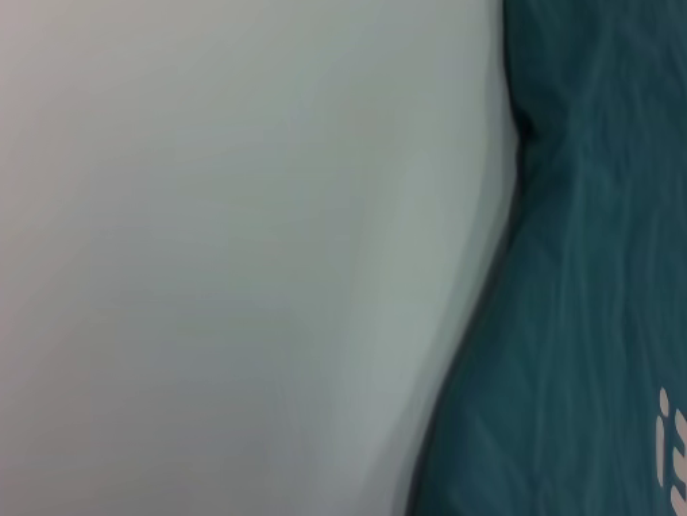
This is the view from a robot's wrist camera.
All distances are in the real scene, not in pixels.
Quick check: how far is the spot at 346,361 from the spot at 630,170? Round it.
27 centimetres.
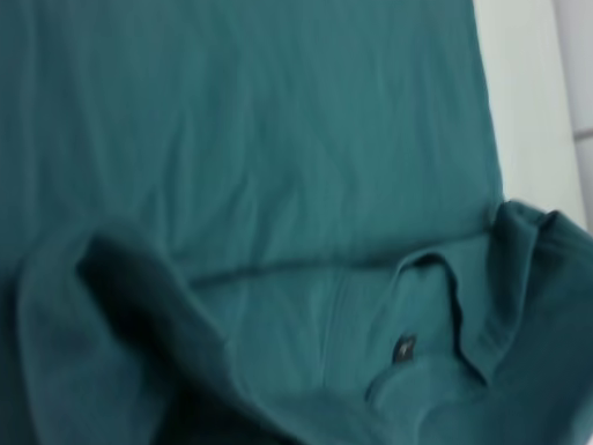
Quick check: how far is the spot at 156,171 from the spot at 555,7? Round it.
74 centimetres.
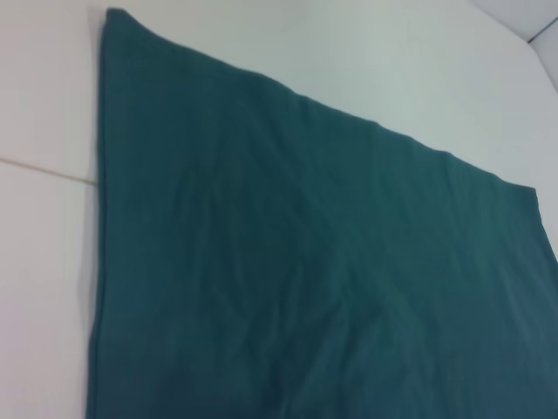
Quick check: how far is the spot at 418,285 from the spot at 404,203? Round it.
8 centimetres.
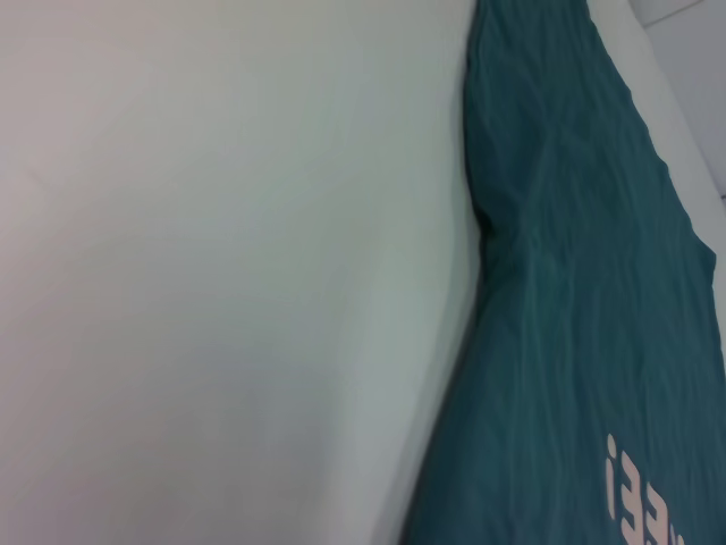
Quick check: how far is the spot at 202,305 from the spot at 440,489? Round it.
11 centimetres.
